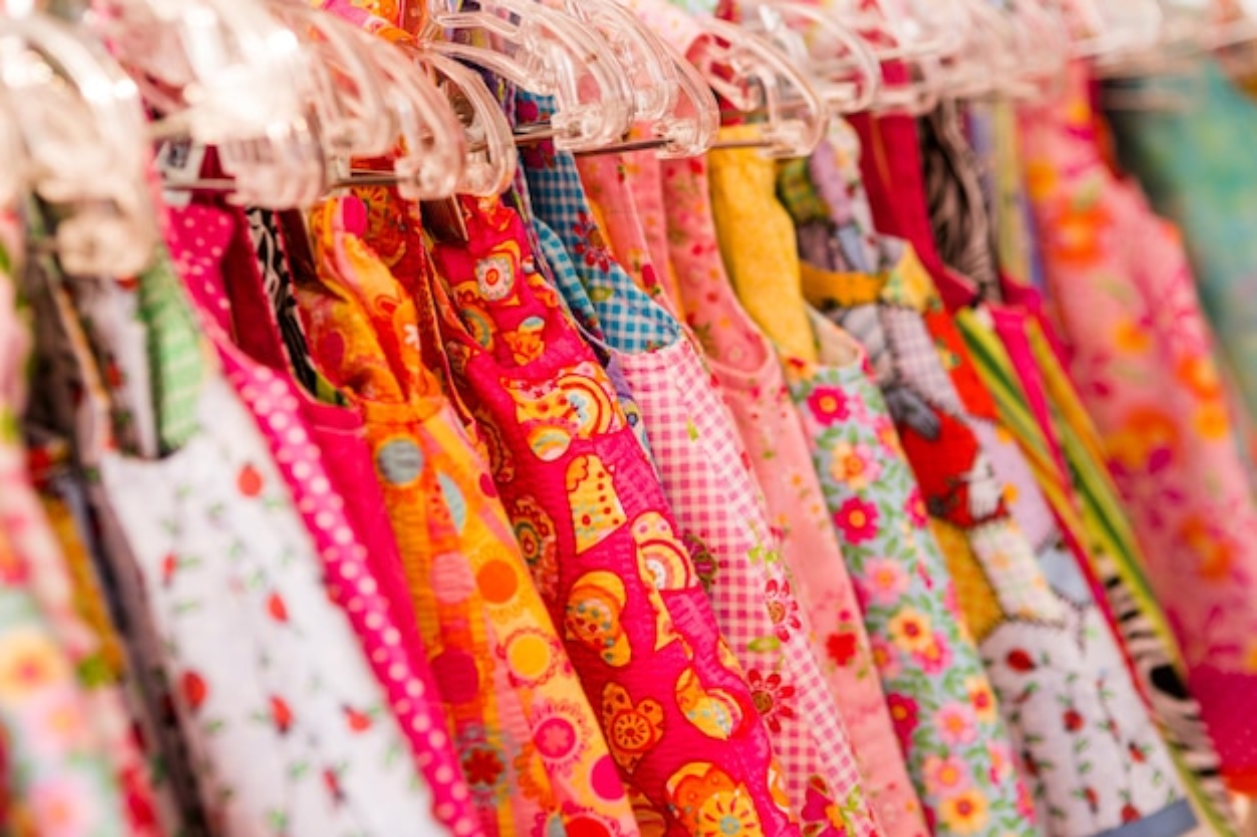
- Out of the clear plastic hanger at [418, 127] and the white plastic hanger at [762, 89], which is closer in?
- the clear plastic hanger
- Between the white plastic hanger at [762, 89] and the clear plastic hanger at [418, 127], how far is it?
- 27.2 centimeters
